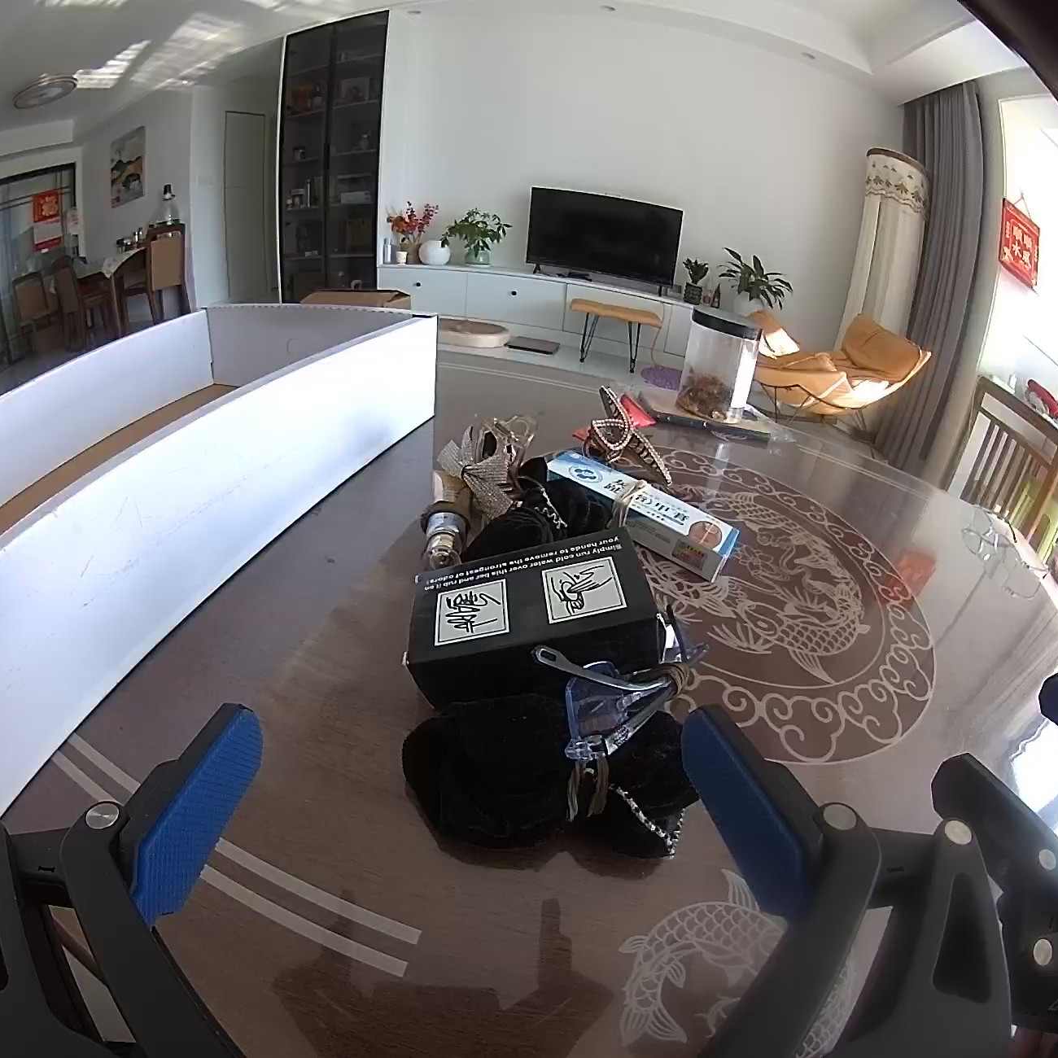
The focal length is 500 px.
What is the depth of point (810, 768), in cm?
18.6
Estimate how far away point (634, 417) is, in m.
0.439
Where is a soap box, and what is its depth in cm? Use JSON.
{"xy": [664, 523], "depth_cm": 29.9}
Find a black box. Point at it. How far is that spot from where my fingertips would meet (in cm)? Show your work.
Where the fingertips would meet: at (466, 695), depth ≈ 13.1 cm
Black box: at (578, 596), depth ≈ 19.3 cm
Ahead = object depth - fingertip depth = 19.3 - 13.1 = 6.2 cm
Right of the fingertips ≈ 4.4 cm
Down from the fingertips ≈ -2.2 cm
Total distance = sqrt(ahead^2 + right^2 + down^2) = sqrt(6.2^2 + 4.4^2 + (-2.2)^2) = 7.9 cm
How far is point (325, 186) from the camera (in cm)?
252.5
